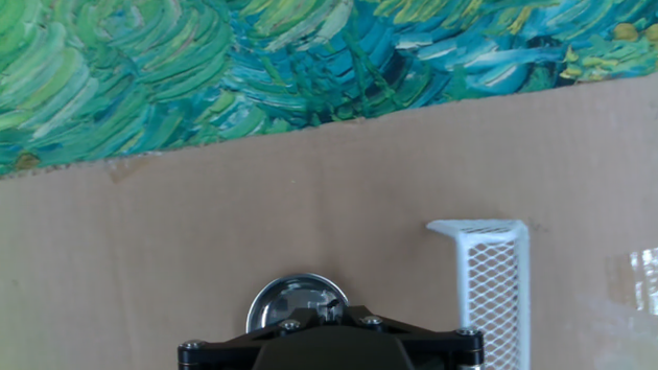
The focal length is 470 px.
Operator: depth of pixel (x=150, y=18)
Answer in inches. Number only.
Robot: 11.2
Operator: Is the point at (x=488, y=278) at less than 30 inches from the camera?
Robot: yep
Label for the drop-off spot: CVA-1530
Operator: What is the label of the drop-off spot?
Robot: The drop-off spot is labelled CVA-1530.
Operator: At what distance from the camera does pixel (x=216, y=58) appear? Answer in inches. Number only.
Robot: 11.2
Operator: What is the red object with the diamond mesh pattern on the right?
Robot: The object with the diamond mesh pattern is white, not red, and looks like an angled bracket or frame.
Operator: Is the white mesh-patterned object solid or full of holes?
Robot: Full of holes
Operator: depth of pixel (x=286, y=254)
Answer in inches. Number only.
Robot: 11.1
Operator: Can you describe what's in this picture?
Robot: A black gripper is over a brown cardboard surface with a shiny round metal object and a white mesh-patterned piece on it, and a thickly painted blue, green and yellow swirling surface runs along the top.
